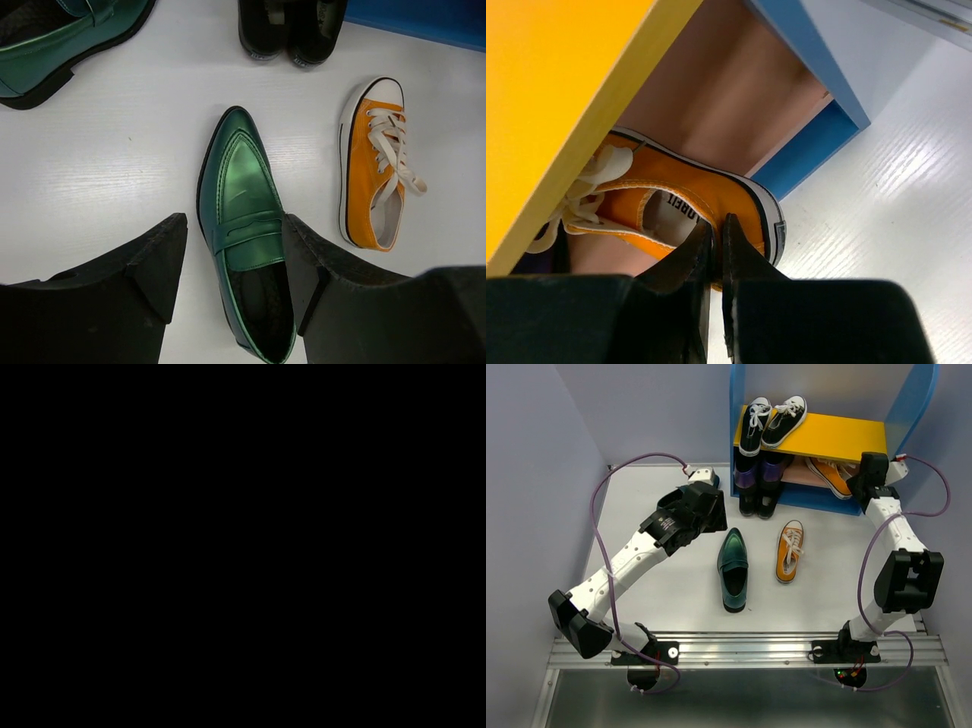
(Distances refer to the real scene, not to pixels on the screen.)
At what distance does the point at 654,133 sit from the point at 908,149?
0.233 metres

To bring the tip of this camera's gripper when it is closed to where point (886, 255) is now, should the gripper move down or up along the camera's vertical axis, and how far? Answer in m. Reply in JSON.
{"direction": "down", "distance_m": 0.049}

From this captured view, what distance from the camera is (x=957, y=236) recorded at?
25.8cm

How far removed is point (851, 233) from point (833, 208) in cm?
3.0

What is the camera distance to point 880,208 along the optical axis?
290 millimetres

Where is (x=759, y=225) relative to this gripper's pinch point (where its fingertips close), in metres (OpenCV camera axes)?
(0.020, 0.002, 0.003)

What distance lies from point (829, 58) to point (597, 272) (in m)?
0.271

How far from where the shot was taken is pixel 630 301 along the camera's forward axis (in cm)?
3.4

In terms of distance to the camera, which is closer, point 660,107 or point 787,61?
point 787,61

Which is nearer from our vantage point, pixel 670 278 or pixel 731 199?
pixel 670 278

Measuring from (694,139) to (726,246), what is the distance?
0.140 m

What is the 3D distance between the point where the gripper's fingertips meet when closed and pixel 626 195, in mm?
53

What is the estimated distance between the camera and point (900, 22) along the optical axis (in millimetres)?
286

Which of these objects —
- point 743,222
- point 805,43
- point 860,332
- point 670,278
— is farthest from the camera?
point 743,222

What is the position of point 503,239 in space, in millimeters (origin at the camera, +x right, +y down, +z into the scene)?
(-90, 22, 118)

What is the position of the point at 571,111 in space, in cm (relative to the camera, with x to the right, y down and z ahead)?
(-5.0, -2.3, 9.4)

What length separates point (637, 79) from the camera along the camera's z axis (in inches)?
3.56

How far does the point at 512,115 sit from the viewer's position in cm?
11.3

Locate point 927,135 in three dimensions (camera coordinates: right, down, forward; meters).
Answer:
(0.180, -0.045, 0.272)

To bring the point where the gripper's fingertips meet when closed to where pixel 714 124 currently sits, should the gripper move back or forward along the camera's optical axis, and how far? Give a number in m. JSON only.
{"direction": "forward", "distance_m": 0.071}

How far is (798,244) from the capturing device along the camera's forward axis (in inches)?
13.10

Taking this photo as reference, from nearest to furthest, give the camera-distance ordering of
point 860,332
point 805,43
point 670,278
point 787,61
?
point 860,332, point 670,278, point 805,43, point 787,61

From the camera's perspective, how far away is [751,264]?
0.284ft

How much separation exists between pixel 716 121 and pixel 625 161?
9.4 cm

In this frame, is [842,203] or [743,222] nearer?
[743,222]

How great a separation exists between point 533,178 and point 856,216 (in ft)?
0.921

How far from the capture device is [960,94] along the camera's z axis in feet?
0.852
